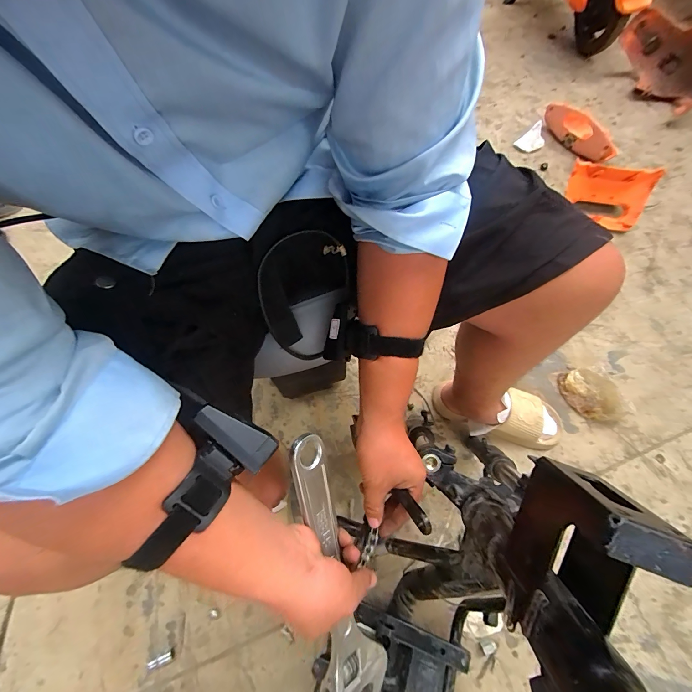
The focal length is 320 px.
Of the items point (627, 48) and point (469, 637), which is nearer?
point (469, 637)

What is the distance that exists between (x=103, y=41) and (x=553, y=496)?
37.4 centimetres

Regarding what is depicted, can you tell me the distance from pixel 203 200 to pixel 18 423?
0.19m

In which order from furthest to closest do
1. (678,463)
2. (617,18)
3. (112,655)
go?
(617,18) > (678,463) > (112,655)

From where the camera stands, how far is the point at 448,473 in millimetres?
409

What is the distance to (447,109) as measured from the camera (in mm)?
230

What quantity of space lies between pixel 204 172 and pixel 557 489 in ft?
1.18

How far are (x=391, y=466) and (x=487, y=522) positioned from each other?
0.360 feet

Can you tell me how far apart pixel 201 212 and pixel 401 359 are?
223 millimetres

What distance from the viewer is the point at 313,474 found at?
309mm

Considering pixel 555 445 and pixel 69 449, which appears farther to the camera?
pixel 555 445

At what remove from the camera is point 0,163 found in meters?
0.17

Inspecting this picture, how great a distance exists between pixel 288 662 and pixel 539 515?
1.970ft

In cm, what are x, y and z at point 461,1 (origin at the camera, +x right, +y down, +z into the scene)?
(6.6, -19.7, 18.5)

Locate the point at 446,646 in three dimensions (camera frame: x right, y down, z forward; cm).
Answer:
(16.8, 50.3, 54.2)

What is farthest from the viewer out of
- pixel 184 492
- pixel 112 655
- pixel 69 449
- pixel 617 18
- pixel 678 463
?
pixel 617 18

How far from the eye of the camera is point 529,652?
0.59 metres

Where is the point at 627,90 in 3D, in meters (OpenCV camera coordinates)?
(1.134, -1.026, 1.302)

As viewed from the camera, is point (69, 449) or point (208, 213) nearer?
point (69, 449)

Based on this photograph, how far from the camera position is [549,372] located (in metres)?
0.80

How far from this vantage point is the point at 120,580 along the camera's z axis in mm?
651

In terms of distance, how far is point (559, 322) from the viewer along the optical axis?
14.16 inches

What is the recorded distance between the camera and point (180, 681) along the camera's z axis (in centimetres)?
56.8
